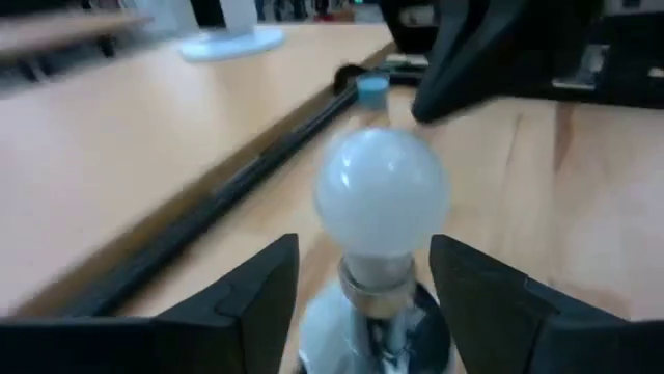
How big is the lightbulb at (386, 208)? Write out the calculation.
Physical span ≈ 5.3 cm
Edge pixels: (365, 130), (399, 257)
Span in pixels = √((399 - 365)² + (257 - 130)²) = 131 px
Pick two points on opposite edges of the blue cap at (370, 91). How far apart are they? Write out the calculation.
Physical span ≈ 4.4 cm
Edge pixels: (358, 91), (387, 91)
Span in pixels = 387 - 358 = 29 px
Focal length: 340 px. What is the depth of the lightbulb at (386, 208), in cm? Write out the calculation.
Depth = focal length · physical span / span in pixels = 340 · 5.3 / 131 = 13.8 cm
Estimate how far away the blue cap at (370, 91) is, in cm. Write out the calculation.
Depth = focal length · physical span / span in pixels = 340 · 4.4 / 29 = 51.6 cm
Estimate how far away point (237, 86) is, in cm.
65.9
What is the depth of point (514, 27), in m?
0.15
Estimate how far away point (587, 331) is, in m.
0.05
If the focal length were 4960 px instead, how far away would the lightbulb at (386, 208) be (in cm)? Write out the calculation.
Depth = focal length · physical span / span in pixels = 4960 · 5.3 / 131 = 200.7 cm
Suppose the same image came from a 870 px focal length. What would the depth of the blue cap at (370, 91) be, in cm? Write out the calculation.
Depth = focal length · physical span / span in pixels = 870 · 4.4 / 29 = 132.0 cm
